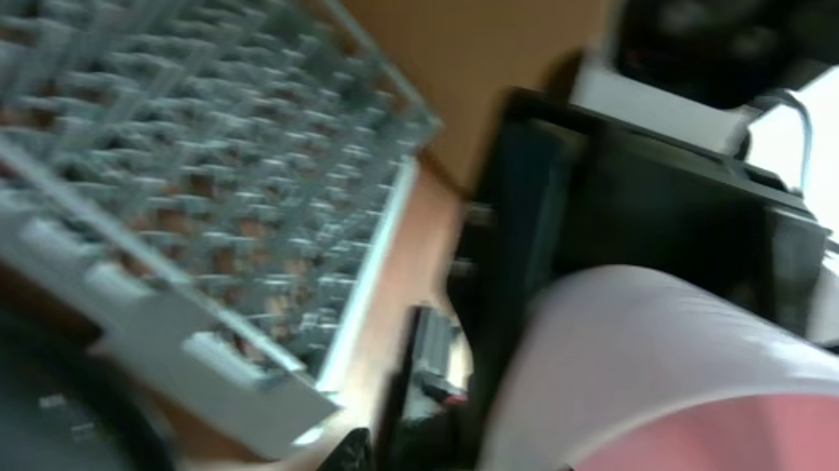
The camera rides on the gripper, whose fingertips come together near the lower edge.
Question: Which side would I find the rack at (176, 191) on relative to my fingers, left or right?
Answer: Going by the photo, left.

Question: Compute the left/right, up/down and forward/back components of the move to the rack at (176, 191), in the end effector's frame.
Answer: It's 9.2 inches left, 2.5 inches down and 14.1 inches forward in the gripper's frame.

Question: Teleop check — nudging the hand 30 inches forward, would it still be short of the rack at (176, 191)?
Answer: no

